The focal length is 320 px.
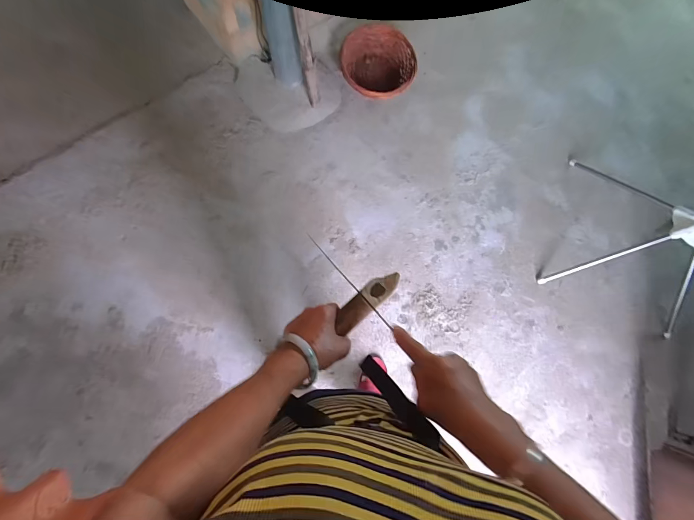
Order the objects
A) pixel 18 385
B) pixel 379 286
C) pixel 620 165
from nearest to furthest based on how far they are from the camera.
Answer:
pixel 379 286 → pixel 18 385 → pixel 620 165

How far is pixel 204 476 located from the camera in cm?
27.7

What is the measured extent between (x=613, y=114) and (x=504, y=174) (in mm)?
492

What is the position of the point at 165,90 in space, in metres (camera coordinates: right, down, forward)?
(-0.854, -0.797, 1.520)

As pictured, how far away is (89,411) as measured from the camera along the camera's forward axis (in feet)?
3.941

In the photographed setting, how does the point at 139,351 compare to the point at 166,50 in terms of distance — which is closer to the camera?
the point at 139,351

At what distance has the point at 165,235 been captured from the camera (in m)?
1.296

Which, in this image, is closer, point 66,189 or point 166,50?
point 66,189

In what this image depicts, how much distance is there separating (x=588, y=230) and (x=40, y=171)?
7.512 ft

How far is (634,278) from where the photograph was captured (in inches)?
52.45

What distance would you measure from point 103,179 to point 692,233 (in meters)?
2.171

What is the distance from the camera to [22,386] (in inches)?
46.98

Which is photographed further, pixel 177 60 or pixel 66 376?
pixel 177 60

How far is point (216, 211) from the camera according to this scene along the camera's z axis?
4.269ft

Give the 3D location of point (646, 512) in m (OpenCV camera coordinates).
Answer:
(1.137, 0.960, 1.226)

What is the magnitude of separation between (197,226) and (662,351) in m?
2.003

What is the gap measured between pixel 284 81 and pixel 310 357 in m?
1.206

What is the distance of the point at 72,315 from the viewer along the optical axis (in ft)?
4.050

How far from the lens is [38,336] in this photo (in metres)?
1.217

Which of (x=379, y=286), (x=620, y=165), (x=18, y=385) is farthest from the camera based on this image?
(x=620, y=165)

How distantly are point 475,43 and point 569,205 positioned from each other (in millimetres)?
802

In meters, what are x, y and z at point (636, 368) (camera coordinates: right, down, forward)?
(1.210, 0.454, 1.352)

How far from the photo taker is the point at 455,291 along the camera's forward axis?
1.356m
